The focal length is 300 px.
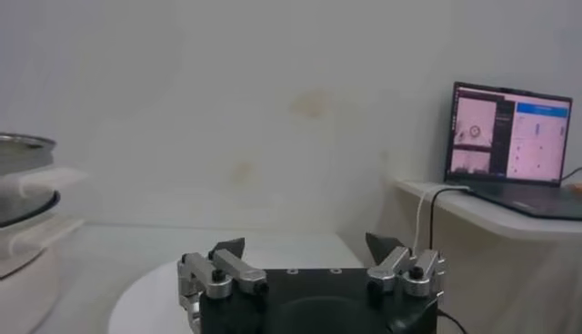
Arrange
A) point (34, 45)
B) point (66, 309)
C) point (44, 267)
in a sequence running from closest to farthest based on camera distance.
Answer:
point (44, 267) → point (66, 309) → point (34, 45)

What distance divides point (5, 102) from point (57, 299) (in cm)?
47.7

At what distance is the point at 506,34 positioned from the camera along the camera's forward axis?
78.3cm

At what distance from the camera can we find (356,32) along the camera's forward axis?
2.362 feet

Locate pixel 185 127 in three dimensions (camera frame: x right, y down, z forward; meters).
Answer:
(-0.254, -0.100, 0.698)

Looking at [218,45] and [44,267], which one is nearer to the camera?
[44,267]

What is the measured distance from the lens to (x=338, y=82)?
0.73 m

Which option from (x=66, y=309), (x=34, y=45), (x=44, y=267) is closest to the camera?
(x=44, y=267)

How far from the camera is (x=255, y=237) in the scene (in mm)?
717

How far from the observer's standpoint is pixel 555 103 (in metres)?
0.80

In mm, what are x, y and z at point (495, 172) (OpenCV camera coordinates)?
(521, 6, 777)

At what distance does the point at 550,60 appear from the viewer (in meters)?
0.82

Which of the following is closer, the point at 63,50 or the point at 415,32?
the point at 63,50

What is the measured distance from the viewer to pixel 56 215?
368mm

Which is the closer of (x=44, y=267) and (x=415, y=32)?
(x=44, y=267)

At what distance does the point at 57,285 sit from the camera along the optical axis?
408mm

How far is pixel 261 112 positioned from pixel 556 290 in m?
1.01

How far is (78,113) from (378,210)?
753 mm

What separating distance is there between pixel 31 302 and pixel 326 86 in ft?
2.13

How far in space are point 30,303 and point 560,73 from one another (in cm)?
122.0

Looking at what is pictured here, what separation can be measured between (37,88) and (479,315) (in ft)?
4.16

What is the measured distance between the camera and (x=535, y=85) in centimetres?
82.1

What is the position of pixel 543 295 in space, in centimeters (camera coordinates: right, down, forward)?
(74.4, 37.4, 89.4)
